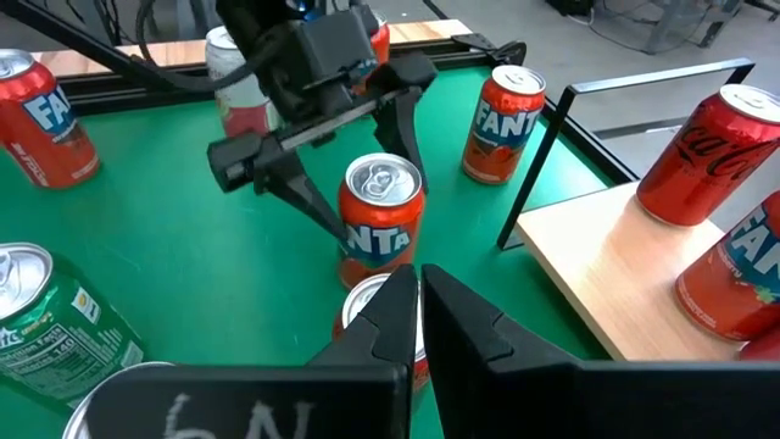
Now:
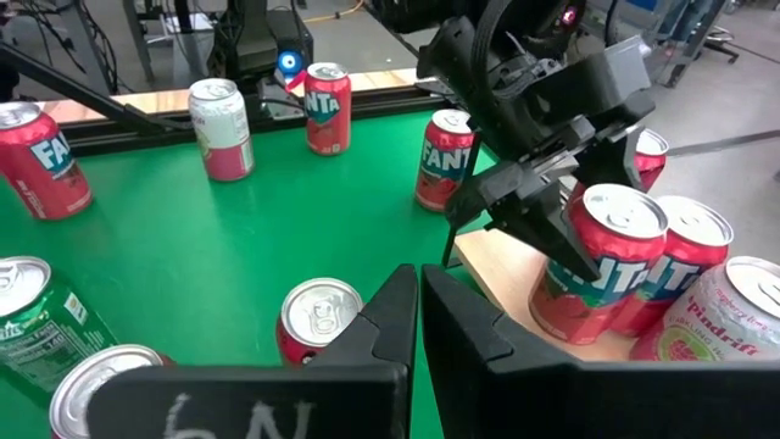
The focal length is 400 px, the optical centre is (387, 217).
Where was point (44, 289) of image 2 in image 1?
[46, 285]
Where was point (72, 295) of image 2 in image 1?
[81, 290]
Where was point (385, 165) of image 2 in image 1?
[426, 129]
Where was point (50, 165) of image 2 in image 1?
[49, 125]
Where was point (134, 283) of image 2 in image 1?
[152, 264]
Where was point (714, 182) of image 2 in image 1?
hidden
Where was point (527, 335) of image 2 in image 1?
on the gripper
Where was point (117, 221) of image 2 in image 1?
[129, 191]
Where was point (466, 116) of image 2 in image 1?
[529, 74]
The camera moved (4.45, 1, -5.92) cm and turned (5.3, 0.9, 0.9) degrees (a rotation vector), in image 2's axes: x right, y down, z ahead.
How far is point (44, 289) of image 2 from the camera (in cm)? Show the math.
In image 1: (46, 285)
Lens distortion: small
Without the rotation = (46, 285) rotated by (-5.3, -0.9, -0.9) degrees = (29, 331)
Disparity in y = 331 - 289 = 42 px
Pixels from centre = 331 - 217 = 114 px
Depth = (focal length * move down - pixels from centre * move ahead) / disparity = (400 * 1 - 114 * (-5.92)) / 42 = (400 - (-674.88)) / 42 = 1074.88 / 42 = 25.6 cm
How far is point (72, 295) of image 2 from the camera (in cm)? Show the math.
In image 1: (81, 290)
Lens distortion: small
Without the rotation = (81, 290) rotated by (-5.3, -0.9, -0.9) degrees = (65, 335)
Disparity in y = 335 - 295 = 40 px
Pixels from centre = 335 - 217 = 118 px
Depth = (focal length * move down - pixels from centre * move ahead) / disparity = (400 * 1 - 118 * (-5.92)) / 40 = (400 - (-698.56)) / 40 = 1098.56 / 40 = 27.5 cm
